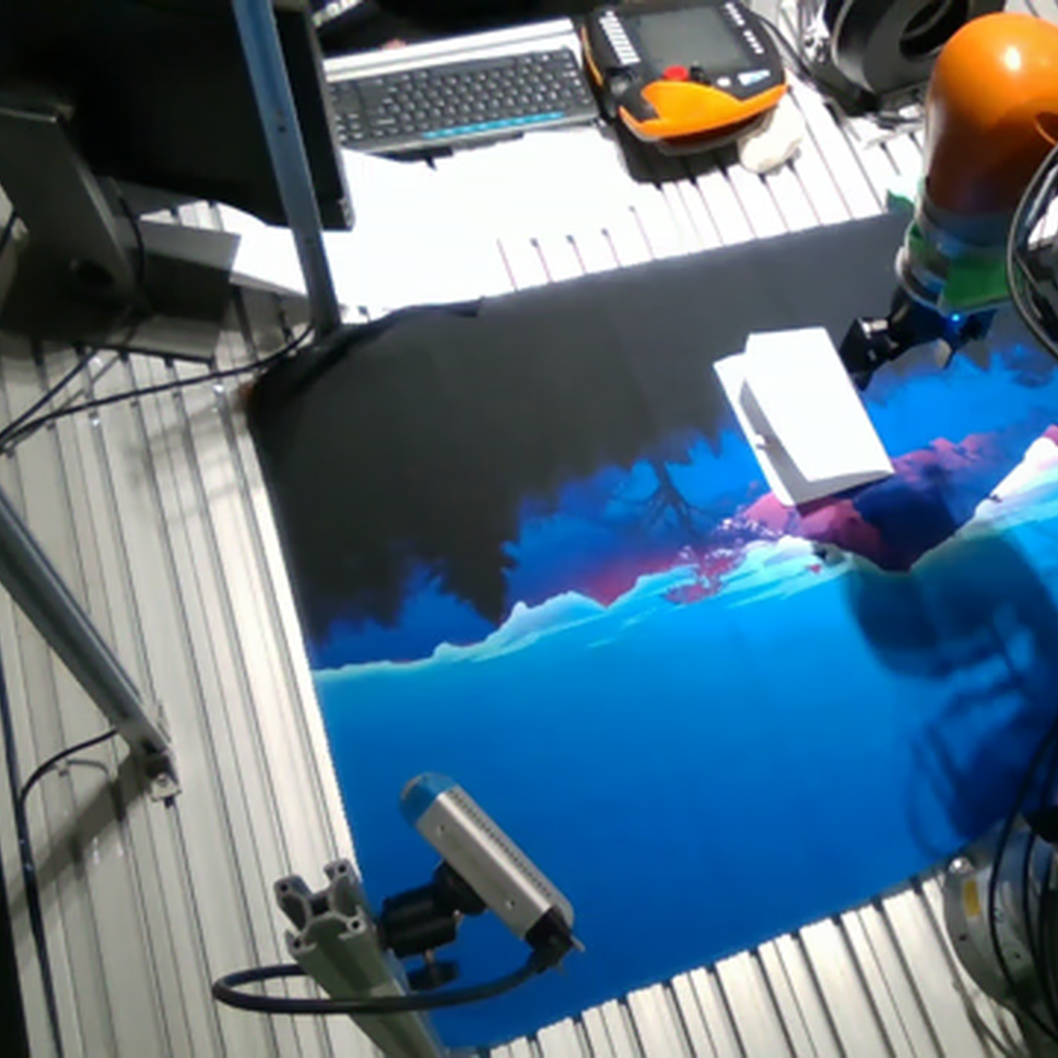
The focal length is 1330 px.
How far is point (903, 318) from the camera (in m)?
1.227
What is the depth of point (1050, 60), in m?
0.953
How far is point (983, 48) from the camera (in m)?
0.959
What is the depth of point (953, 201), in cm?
105.5
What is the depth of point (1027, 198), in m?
1.026
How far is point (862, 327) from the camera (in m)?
1.241
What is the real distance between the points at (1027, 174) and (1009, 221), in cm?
6.6
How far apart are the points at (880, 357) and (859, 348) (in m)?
0.034
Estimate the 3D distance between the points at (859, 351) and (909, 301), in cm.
7.3
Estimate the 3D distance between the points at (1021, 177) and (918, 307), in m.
0.215
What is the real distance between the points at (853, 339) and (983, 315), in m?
0.129
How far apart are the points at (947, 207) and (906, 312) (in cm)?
16.3
